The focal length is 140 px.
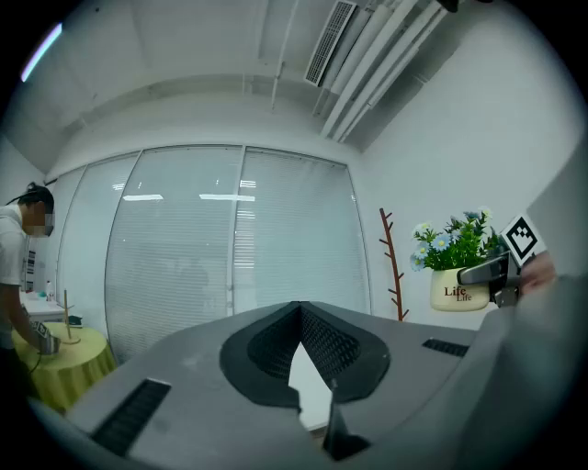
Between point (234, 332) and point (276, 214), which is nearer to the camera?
point (234, 332)

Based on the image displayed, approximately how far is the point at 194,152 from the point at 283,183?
74.7 centimetres

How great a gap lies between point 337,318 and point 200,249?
87.5cm

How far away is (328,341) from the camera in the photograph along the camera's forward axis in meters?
0.07

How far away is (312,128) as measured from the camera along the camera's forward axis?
121.4 cm

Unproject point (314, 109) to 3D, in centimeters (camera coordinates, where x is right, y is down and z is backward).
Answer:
(22.1, -141.1, -124.2)

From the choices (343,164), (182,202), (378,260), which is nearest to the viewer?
(182,202)

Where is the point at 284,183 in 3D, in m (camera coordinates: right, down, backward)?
(-0.079, -0.381, -0.986)

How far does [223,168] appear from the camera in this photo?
87.6 cm

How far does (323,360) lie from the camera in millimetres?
70

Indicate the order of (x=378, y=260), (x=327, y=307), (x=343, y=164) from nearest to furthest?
(x=327, y=307) < (x=378, y=260) < (x=343, y=164)

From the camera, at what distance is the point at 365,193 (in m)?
1.16

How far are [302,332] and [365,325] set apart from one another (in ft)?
0.17

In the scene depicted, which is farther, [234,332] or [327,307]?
[327,307]

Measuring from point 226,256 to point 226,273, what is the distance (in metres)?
0.10

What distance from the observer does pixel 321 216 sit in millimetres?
997

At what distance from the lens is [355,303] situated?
0.91 m

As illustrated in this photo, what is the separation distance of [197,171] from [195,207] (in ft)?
0.95

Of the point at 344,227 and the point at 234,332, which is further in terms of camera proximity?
the point at 344,227

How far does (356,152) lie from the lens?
129.6 cm

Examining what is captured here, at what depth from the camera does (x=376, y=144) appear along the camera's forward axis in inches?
44.75

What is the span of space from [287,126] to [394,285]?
5.486ft

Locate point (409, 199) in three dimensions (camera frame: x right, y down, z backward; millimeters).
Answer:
(838, -257, -834)
